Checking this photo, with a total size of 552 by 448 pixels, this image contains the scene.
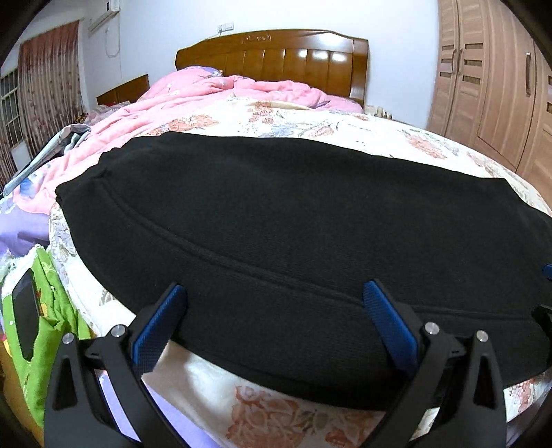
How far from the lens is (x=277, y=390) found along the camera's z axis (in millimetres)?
78

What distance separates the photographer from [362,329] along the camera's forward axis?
3.59 inches

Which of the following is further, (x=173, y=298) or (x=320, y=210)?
(x=320, y=210)

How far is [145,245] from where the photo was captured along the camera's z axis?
123mm

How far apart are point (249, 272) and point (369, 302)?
0.067 m

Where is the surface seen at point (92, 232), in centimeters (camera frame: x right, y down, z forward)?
(-14.7, 0.4, 12.5)

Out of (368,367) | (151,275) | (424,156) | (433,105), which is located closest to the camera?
(368,367)

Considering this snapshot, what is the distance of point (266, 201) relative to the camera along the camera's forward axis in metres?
0.155

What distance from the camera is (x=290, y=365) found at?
3.19 inches

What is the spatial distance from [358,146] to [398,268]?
0.227 meters

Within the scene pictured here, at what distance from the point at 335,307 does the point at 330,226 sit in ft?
0.193

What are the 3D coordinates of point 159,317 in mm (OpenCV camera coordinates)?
(-50, 38, 76)

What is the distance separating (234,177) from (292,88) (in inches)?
52.15

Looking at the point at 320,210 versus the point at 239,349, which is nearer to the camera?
the point at 239,349

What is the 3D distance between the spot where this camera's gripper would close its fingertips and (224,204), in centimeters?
6.6

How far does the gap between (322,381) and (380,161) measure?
0.653ft

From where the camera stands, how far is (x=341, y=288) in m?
0.108

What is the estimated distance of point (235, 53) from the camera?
1343mm

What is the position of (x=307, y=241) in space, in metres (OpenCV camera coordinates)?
(0.020, 0.009, 0.132)

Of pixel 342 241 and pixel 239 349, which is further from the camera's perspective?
pixel 342 241

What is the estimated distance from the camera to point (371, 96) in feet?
4.570

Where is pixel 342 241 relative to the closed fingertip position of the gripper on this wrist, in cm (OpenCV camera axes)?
(4.4, -2.6, 0.1)

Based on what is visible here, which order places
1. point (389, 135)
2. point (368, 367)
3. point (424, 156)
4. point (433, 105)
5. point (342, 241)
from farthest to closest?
1. point (433, 105)
2. point (389, 135)
3. point (424, 156)
4. point (342, 241)
5. point (368, 367)

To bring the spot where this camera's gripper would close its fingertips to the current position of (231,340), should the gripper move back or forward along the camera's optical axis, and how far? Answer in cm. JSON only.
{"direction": "back", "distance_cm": 4.1}

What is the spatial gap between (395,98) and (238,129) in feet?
5.567

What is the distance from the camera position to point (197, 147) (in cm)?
19.6

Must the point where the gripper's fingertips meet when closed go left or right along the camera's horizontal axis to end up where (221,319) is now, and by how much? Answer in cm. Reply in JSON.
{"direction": "left", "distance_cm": 2.7}
